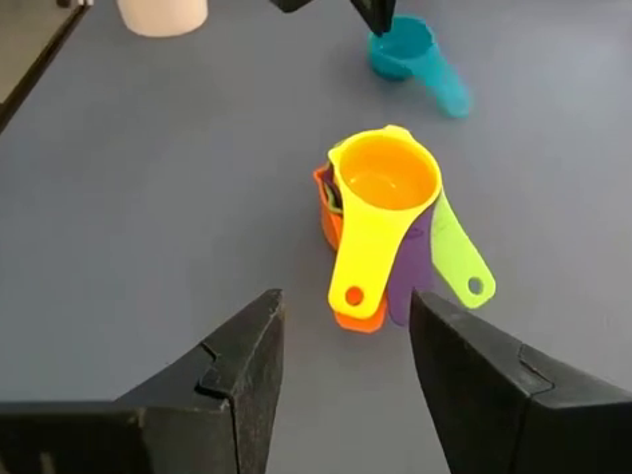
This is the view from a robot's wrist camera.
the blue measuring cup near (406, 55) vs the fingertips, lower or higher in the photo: higher
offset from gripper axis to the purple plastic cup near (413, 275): right by 4.6 cm and down by 5.2 cm
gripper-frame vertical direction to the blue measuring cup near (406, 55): up
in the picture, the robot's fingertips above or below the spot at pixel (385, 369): above
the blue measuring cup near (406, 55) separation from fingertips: 40.2 cm
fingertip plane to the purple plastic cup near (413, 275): 13.7 cm
